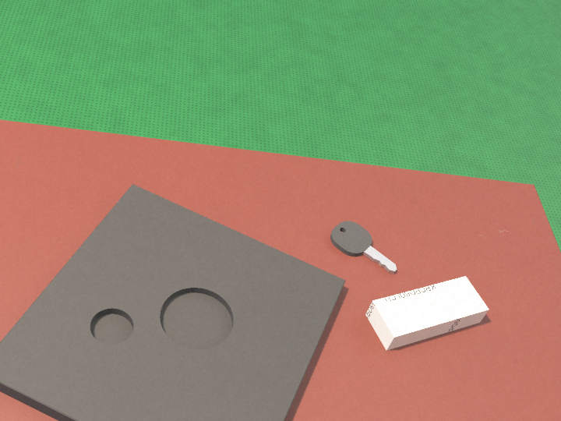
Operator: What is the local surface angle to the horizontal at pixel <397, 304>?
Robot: 0°
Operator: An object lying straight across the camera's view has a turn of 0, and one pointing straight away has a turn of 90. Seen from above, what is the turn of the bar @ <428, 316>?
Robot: 24°
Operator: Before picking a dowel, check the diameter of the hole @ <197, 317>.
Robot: 1.6 inches
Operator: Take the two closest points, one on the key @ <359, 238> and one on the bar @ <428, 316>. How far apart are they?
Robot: 0.9 inches
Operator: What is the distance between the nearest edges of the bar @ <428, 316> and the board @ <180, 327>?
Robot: 0.7 inches
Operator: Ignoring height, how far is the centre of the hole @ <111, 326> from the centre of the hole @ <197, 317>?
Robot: 1.8 inches
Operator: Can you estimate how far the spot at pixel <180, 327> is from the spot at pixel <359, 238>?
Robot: 5.4 inches
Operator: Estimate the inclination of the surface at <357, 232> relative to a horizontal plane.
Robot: 0°
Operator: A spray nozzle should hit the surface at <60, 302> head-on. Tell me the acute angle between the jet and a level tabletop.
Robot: 90°
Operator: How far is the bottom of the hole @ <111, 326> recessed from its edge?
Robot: 0.2 inches
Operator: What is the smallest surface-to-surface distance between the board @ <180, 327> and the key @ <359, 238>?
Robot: 1.1 inches
